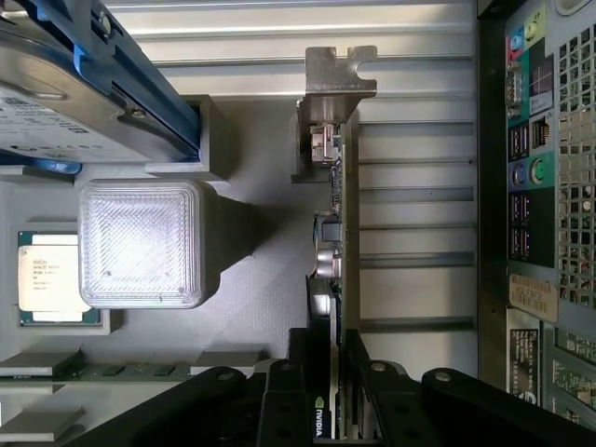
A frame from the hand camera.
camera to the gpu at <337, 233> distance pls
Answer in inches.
6.0 inches or so.
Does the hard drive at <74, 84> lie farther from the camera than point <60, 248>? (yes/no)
no
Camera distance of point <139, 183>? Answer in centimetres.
Its depth is about 7.9 centimetres.
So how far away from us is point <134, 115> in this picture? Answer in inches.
Somewhere near 5.1 inches.
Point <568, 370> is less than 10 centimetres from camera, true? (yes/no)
no
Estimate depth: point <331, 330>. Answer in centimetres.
Approximately 15.2 centimetres.
